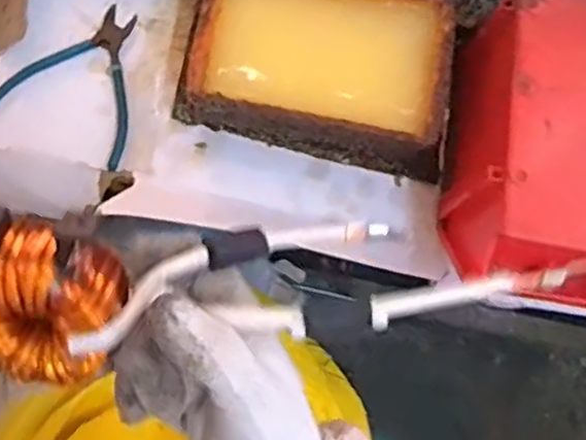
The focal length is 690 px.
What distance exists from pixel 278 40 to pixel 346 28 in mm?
57

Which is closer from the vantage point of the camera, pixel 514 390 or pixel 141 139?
pixel 141 139

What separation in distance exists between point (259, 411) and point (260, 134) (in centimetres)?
30.7

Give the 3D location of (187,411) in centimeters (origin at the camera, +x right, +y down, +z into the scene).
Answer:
(-5.7, 10.2, 37.1)

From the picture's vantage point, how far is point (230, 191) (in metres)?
0.586

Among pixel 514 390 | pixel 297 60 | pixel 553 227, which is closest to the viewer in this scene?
pixel 553 227

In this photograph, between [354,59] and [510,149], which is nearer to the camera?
[510,149]

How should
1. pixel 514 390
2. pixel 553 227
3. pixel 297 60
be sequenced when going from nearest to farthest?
pixel 553 227 < pixel 297 60 < pixel 514 390

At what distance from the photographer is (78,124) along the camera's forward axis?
22.91 inches

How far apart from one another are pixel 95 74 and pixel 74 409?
284 mm

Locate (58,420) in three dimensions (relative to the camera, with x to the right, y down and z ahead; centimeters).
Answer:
(-17.1, 14.6, 49.1)

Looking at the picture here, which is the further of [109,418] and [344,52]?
[344,52]

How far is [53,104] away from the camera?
58.1cm

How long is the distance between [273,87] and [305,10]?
78mm

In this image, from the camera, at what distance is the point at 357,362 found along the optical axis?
1336mm

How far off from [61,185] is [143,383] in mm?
293

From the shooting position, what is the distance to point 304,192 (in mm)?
593

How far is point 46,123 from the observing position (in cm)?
57.7

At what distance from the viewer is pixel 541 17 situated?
531 millimetres

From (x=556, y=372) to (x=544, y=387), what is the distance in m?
0.036

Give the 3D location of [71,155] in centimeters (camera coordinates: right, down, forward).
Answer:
(-19.2, -5.6, 57.7)

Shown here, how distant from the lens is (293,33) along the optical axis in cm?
56.7

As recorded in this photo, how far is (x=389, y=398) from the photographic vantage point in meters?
1.351
